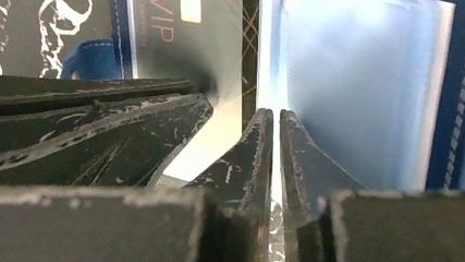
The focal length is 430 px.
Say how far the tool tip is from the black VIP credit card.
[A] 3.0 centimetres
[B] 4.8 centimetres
B
